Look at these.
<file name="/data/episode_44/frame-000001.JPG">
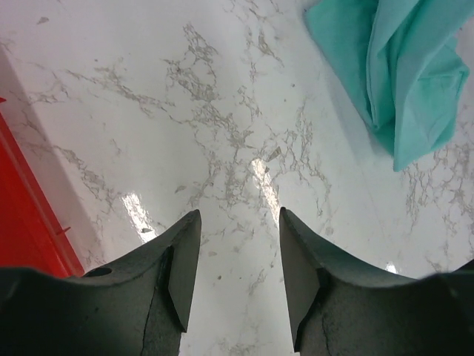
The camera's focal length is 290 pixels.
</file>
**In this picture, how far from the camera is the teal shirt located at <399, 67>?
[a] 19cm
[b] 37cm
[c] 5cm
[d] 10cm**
[b] 37cm

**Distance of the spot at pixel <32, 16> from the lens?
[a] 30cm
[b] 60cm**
[a] 30cm

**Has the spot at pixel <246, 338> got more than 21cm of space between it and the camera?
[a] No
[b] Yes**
[b] Yes

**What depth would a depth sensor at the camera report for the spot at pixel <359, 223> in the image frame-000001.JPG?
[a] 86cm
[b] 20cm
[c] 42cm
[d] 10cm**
[c] 42cm

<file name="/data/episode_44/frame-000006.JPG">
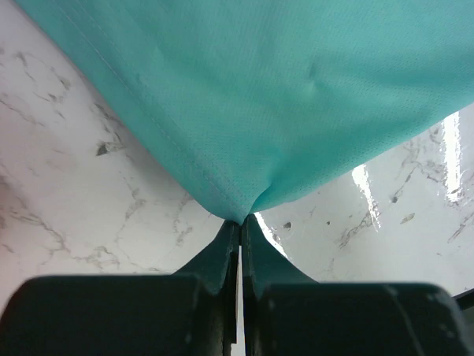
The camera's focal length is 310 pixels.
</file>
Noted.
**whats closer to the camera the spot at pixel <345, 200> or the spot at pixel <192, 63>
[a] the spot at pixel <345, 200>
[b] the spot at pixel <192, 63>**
[b] the spot at pixel <192, 63>

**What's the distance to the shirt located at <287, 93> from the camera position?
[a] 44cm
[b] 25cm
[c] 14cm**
[c] 14cm

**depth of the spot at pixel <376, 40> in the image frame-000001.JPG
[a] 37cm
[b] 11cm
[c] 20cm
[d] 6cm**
[a] 37cm

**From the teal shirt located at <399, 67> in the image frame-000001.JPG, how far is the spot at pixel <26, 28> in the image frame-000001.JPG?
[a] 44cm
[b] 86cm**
[a] 44cm

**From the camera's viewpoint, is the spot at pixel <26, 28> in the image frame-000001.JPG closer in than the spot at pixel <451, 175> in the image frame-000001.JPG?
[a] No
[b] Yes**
[b] Yes

